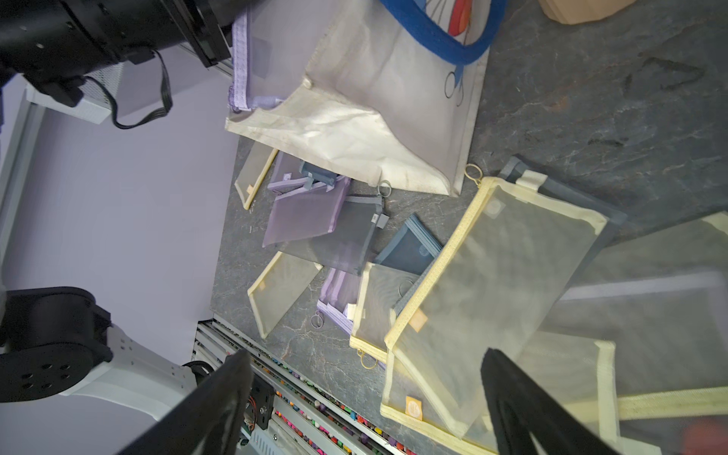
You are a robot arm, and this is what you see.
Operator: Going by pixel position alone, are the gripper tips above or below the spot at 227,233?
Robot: Below.
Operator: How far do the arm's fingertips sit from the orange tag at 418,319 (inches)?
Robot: About 10.4 inches.
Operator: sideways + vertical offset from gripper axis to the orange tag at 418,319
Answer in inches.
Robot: 2.7 inches to the right; 6.8 inches down.
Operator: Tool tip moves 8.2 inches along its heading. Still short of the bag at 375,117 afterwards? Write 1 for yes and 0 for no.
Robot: 0
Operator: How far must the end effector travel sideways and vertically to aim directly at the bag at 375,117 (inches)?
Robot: 0.2 inches to the right; 2.6 inches up.
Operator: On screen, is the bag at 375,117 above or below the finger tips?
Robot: Above.
